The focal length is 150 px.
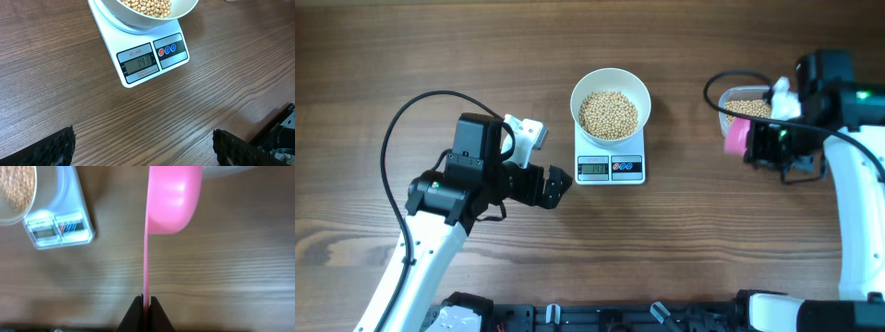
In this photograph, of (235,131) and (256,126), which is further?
(256,126)

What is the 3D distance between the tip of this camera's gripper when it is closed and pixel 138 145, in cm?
18.7

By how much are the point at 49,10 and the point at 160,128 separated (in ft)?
0.895

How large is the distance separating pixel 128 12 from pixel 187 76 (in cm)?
19.0

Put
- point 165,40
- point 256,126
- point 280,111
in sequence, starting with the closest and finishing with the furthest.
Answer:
point 165,40
point 256,126
point 280,111

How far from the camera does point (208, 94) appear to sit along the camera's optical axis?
33.7 centimetres

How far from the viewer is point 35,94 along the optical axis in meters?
0.215

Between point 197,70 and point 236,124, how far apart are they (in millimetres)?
171

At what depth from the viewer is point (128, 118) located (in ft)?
0.862

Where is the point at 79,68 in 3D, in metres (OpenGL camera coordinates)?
(-0.110, 0.023, -0.241)

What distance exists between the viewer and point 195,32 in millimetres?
340

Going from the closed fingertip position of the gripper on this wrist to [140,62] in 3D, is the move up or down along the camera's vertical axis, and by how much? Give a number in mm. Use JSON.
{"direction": "up", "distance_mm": 69}

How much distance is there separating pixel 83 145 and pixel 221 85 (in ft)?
1.044

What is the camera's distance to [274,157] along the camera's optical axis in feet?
1.167

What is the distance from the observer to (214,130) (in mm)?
330

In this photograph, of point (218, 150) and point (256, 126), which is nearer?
point (218, 150)

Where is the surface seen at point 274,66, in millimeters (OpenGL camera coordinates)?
(379, 50, -444)

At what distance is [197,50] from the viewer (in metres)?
0.336

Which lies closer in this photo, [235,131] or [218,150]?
[218,150]

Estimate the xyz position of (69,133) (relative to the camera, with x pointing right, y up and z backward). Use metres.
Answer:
(-0.047, -0.030, -0.090)

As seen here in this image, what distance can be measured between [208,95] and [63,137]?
1.033 feet

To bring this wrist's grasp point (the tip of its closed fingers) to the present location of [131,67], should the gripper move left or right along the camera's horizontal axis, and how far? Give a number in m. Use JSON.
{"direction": "left", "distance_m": 0.027}

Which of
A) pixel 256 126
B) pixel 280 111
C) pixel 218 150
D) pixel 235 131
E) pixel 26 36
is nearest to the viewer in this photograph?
pixel 218 150

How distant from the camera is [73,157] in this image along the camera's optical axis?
22.6 centimetres

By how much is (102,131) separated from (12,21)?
0.689 ft

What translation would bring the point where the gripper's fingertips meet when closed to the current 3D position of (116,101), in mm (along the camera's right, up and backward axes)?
(-52, 2, -163)

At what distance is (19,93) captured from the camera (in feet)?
0.682
